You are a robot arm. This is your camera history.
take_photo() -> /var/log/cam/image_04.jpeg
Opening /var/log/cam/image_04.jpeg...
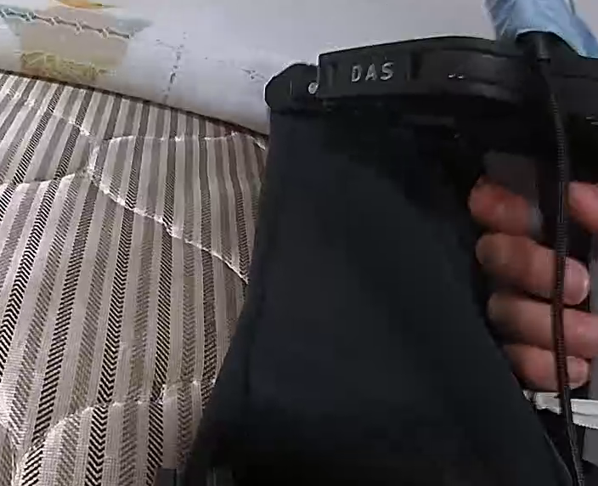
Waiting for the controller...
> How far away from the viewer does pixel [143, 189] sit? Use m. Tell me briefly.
Depth: 0.217 metres.
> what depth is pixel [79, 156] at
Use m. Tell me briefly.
Roughly 0.217 metres.
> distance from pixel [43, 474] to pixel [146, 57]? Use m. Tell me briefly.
Somewhere around 0.225 metres.
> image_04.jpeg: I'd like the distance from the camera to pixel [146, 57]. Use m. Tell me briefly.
Estimated at 0.263 metres.
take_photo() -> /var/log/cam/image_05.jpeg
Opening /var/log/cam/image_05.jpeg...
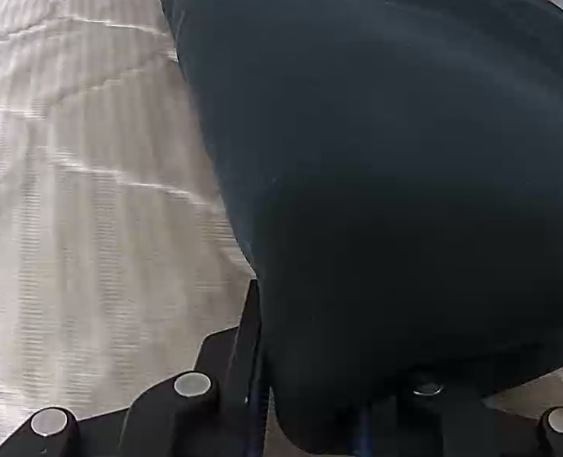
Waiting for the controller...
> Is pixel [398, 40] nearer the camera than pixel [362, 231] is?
No
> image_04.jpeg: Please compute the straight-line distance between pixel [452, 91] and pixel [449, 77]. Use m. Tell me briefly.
Best guess: 0.004 metres.
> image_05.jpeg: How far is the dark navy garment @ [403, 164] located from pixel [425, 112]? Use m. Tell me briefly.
Close to 0.021 metres.
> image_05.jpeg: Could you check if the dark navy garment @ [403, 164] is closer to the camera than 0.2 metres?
Yes
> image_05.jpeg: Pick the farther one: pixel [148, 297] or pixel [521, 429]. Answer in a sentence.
It's pixel [148, 297].
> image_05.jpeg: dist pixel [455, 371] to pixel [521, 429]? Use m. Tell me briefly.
Somewhere around 0.020 metres.
